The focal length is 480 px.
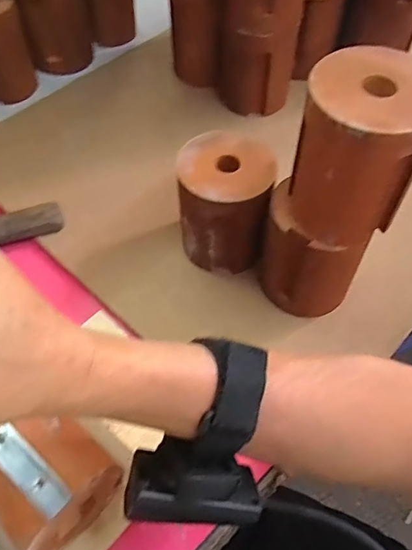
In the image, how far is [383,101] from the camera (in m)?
0.271

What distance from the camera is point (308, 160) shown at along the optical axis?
307 mm

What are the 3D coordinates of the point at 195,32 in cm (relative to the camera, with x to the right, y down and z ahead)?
(-1.1, -26.1, 52.5)

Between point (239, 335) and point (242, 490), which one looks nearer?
point (242, 490)

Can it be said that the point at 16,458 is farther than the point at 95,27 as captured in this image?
No

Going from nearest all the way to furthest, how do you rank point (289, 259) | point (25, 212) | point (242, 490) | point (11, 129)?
point (242, 490) < point (289, 259) < point (25, 212) < point (11, 129)

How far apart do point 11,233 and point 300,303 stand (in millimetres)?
277

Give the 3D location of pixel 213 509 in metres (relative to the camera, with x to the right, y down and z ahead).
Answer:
(0.004, 0.120, 0.244)

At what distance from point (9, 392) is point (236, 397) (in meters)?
0.101

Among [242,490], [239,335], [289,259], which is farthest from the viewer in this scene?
[239,335]

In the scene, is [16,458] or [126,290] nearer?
[16,458]

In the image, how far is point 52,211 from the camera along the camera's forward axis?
1.526 feet

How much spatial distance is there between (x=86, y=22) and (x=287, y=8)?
0.853 ft

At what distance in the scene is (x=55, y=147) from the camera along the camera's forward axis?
22.09 inches

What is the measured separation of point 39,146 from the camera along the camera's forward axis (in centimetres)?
55.9

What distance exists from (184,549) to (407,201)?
0.505 meters

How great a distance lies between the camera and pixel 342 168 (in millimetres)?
284

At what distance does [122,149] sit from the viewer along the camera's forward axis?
0.562 metres

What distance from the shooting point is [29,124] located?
22.09 inches

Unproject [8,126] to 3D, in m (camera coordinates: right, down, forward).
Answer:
(-0.225, -0.169, 0.557)

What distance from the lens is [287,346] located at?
41.7 cm

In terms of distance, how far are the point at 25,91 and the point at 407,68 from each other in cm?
46.4

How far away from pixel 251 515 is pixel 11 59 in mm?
535
